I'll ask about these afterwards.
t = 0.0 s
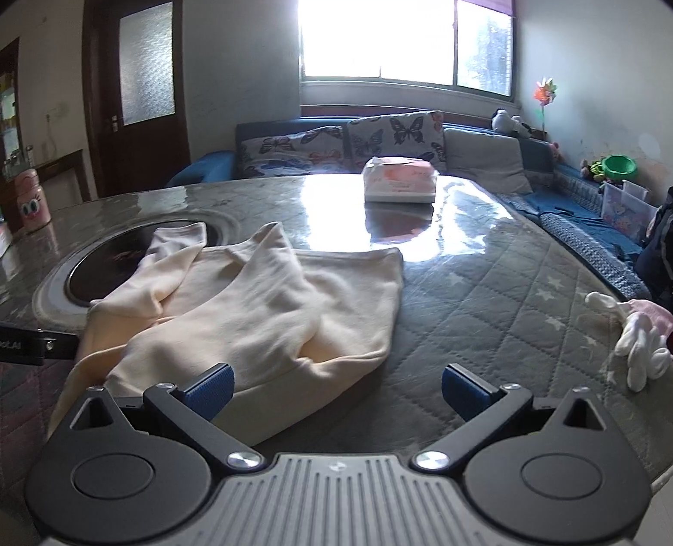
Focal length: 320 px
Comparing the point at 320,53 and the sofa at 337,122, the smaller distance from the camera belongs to the sofa at 337,122.
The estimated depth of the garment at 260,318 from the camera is 0.22m.
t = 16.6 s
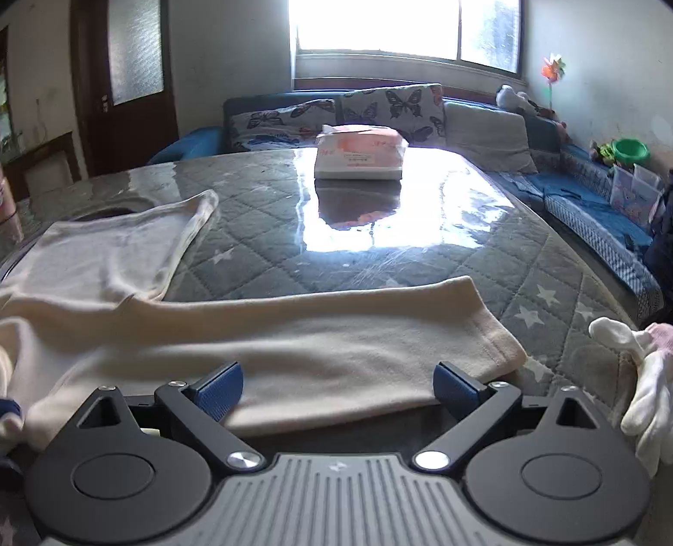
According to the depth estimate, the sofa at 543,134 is 1.76m from the camera.
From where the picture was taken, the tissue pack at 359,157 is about 0.40m away.
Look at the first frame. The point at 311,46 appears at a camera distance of 2.24m.
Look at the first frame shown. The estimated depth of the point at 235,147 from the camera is 1.84m.
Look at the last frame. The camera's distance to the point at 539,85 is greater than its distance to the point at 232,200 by 1.66m.
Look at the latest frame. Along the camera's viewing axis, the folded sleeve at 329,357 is 0.15m out.
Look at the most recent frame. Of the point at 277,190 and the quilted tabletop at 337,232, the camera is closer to the quilted tabletop at 337,232.
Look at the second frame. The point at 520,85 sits 2.25m from the camera.
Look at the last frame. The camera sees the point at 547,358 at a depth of 0.17m.
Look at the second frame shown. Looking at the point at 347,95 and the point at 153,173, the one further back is the point at 347,95.
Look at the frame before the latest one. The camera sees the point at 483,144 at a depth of 1.83m.
